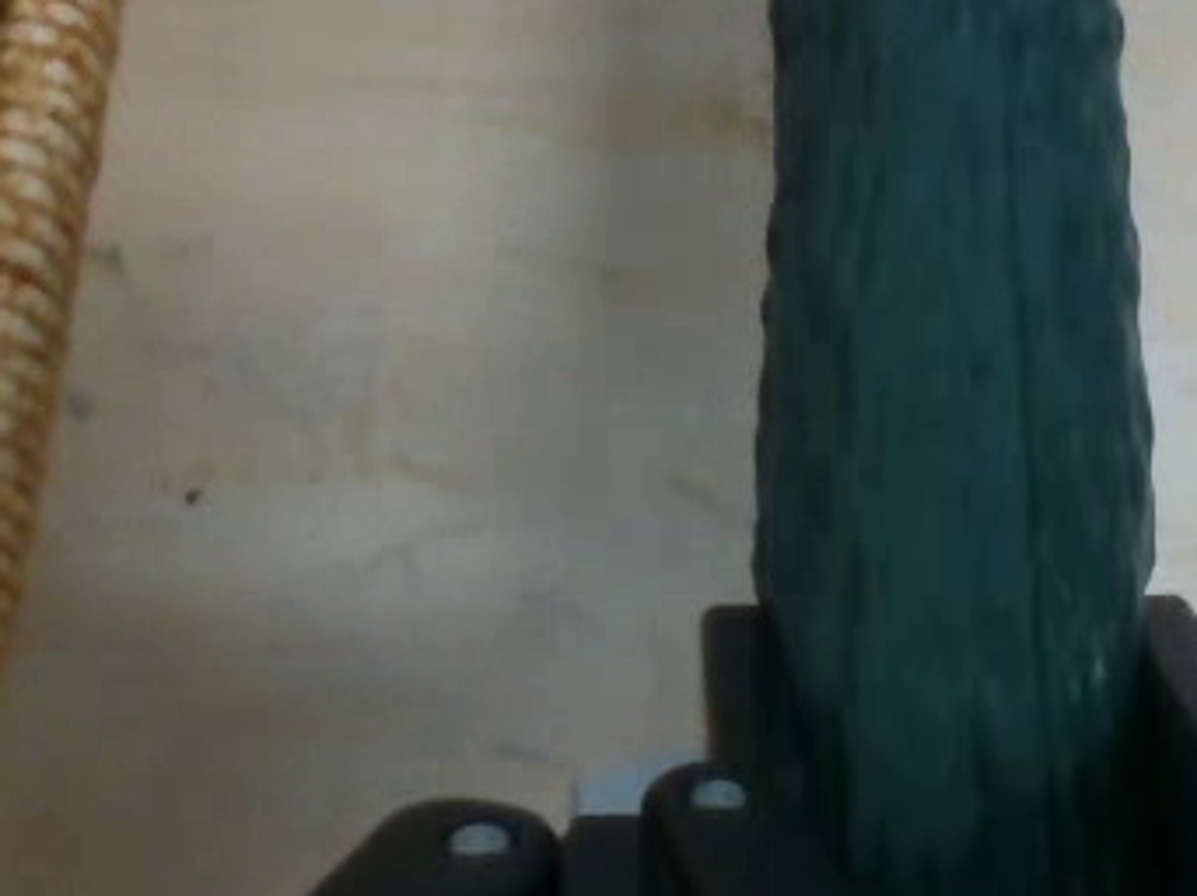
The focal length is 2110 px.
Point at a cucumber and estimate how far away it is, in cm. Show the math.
Location: (950, 344)
Endpoints: (765, 353), (1139, 337)
Span in pixels = √((1139 - 765)² + (353 - 337)²) = 374 px
Real span ≈ 3.2 cm
Depth = focal length × real span / span in pixels = 2110 × 3.2 / 374 = 18.1 cm
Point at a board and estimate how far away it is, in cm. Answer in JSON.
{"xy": [432, 414], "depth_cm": 26.0}
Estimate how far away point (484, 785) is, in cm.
25.1
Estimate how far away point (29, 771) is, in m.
0.248
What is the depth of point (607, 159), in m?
0.268
